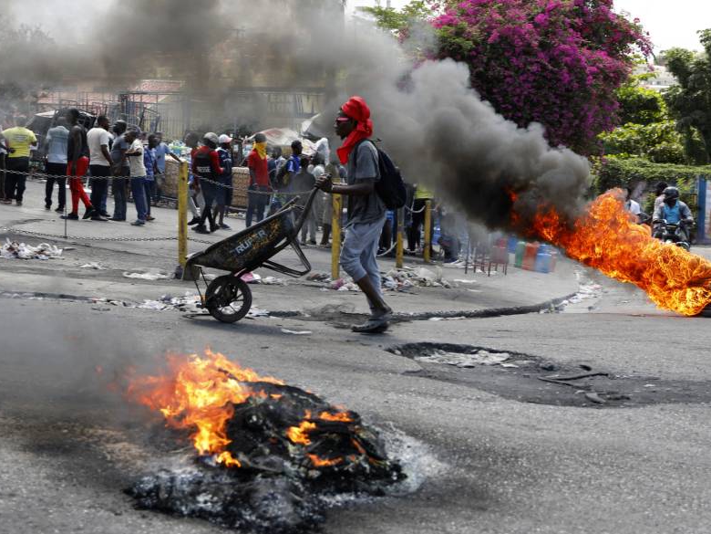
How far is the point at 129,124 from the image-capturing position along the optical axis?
11.1 metres

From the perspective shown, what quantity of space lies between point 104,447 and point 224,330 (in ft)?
11.2

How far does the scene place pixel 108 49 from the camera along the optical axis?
6.97 m

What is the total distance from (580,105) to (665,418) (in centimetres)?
1130

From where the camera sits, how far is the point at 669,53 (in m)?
36.7

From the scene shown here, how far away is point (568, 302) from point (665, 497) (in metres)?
8.87

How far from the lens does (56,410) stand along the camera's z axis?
5.48m

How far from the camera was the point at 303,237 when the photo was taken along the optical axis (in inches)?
662

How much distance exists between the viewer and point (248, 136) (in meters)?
11.5

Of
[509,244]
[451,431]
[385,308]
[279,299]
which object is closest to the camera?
[451,431]

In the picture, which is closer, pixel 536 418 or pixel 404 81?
pixel 536 418

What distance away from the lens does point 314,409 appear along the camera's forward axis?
4.90 m

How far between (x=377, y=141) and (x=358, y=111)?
172cm

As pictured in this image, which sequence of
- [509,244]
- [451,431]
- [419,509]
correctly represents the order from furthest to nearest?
[509,244] → [451,431] → [419,509]

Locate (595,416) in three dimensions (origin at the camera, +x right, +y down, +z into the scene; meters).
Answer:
(1.42, 0.89, 6.11)

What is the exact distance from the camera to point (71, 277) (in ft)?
35.1

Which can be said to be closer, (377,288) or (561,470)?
(561,470)

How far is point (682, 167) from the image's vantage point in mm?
32267

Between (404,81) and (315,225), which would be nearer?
(404,81)

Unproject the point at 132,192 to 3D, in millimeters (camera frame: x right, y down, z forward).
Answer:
(-3509, -1177, 16051)

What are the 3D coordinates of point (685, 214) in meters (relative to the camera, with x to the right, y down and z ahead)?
(4.98, -0.80, 15.57)

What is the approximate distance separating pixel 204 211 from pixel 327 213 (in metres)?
1.96

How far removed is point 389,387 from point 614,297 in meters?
8.34
